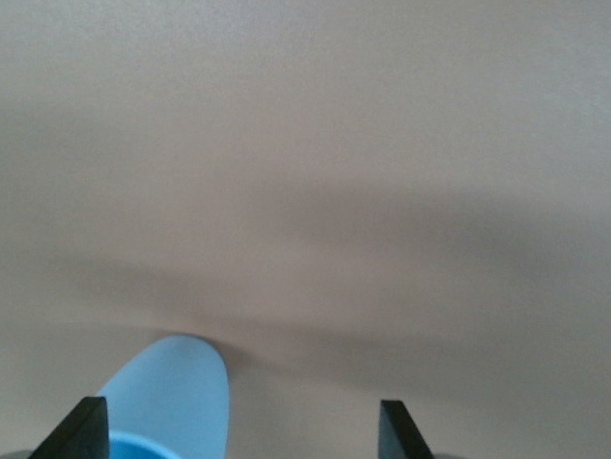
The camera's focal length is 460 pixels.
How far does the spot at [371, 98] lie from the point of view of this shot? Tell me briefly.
Close to 9 inches.
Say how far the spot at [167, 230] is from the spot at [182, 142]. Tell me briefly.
Approximately 2 inches.
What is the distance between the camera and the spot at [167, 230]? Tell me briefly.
Looks like 10 inches.
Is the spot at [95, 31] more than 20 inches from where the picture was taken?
no
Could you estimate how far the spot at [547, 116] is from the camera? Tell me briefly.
Estimated at 9 inches.
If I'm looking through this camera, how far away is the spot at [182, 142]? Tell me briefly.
Roughly 10 inches from the viewpoint.
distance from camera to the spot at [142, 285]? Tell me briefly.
About 10 inches from the camera.
